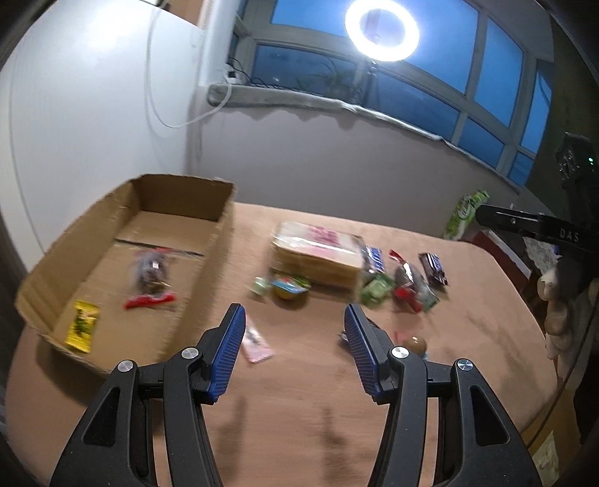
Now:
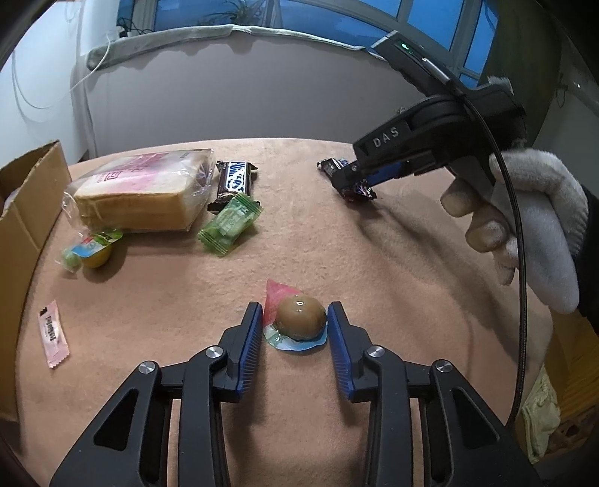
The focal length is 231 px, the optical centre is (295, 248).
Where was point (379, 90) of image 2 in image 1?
[449, 178]
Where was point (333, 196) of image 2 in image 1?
[425, 280]
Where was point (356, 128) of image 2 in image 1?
[426, 210]
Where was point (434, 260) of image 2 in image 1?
[478, 327]
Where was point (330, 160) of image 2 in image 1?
[426, 254]
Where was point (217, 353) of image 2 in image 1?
on the gripper
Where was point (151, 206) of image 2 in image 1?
[340, 271]
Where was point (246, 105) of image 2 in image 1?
[342, 177]
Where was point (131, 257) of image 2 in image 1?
[312, 298]
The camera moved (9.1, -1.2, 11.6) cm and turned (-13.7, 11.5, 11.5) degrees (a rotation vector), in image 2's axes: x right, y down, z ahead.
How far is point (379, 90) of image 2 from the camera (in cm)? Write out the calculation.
Same point in image 1: (449, 178)
Lens distortion: too large to triangulate
Depth by eye ≈ 64.7 cm
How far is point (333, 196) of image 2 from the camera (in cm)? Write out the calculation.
Same point in image 1: (425, 280)
Lens distortion: too large to triangulate
Depth by eye ≈ 22.1 cm
